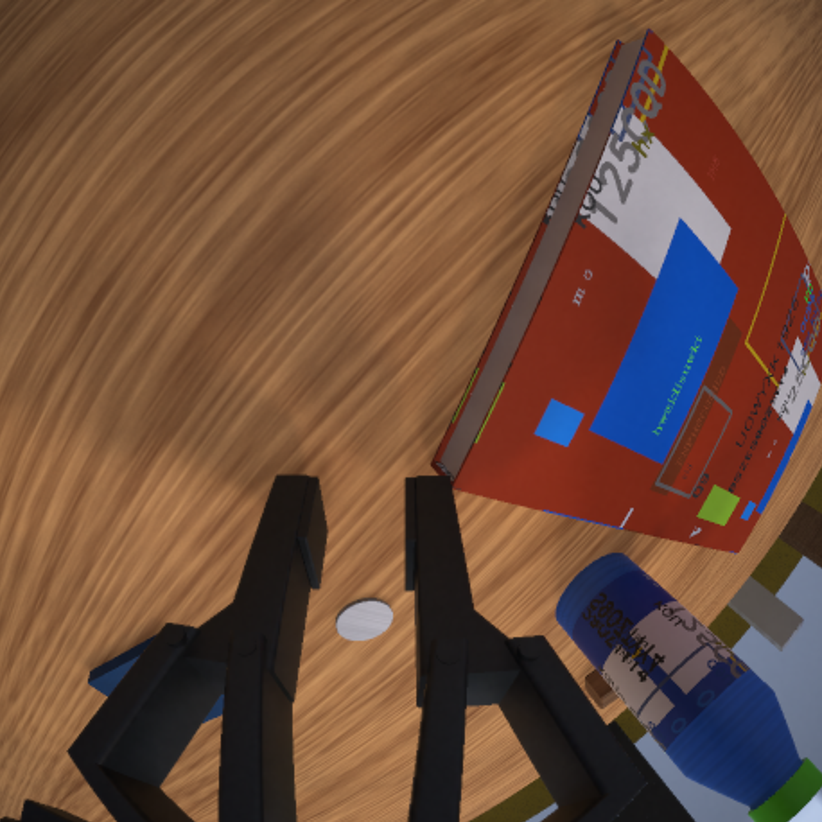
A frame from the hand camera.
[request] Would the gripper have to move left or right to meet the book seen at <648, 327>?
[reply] Right.
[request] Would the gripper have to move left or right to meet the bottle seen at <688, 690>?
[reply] Right.
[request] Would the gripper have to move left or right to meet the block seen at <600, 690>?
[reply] Right.
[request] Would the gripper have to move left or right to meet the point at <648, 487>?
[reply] Right.
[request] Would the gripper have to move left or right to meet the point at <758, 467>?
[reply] Right.
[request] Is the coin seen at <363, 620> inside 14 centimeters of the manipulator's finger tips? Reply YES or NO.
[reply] YES.
